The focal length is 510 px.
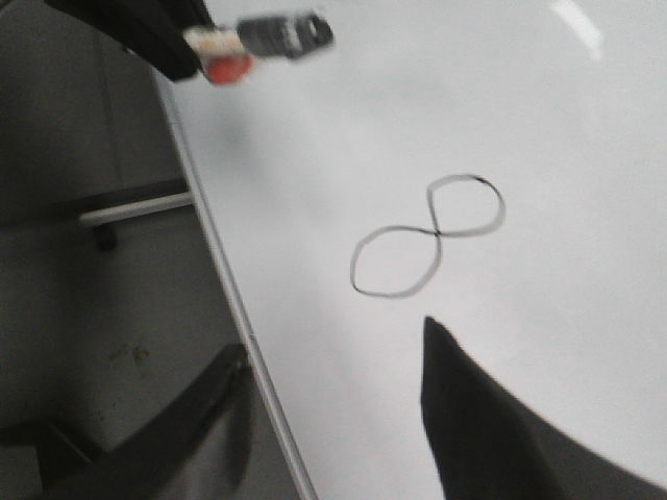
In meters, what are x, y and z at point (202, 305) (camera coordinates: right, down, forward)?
(-0.305, 0.162, 1.230)

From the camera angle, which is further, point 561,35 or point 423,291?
point 423,291

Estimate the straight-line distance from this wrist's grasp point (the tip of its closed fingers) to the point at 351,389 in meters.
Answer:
0.308

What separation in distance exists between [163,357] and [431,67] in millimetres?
968

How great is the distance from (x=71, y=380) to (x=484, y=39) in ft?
3.501

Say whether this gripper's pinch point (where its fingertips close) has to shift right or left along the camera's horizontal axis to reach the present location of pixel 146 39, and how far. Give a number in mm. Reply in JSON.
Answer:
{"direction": "left", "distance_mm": 90}

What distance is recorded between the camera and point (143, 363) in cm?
113.3

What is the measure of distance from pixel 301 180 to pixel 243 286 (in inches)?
4.94

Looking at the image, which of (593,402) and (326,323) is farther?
(326,323)

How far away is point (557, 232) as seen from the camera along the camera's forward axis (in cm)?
31.6

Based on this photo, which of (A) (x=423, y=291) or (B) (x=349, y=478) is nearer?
(A) (x=423, y=291)

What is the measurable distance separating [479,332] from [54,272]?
1.139m

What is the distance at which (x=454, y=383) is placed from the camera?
0.301ft

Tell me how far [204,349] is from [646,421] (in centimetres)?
102.1

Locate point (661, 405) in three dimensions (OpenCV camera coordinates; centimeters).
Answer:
(17.4, 8.8, 27.2)

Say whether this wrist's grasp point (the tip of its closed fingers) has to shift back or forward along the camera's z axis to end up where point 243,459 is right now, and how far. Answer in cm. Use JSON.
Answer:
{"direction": "back", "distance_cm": 2.5}

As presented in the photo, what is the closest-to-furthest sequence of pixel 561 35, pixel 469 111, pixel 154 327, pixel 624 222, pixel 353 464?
pixel 624 222, pixel 561 35, pixel 469 111, pixel 353 464, pixel 154 327

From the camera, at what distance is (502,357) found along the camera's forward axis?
1.087ft

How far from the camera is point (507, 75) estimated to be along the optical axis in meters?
0.347

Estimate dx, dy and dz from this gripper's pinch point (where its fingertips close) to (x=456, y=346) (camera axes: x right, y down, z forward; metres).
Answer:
(0.023, -0.010, -0.011)

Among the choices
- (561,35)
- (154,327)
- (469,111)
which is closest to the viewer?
(561,35)

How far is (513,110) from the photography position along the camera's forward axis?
342 mm

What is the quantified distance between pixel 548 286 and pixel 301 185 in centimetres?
23.3

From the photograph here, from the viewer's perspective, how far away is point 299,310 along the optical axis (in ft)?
1.500

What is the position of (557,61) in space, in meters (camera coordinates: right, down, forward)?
(0.143, -0.111, 0.327)

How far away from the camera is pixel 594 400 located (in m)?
0.294

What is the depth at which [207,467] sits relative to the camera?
0.069 meters
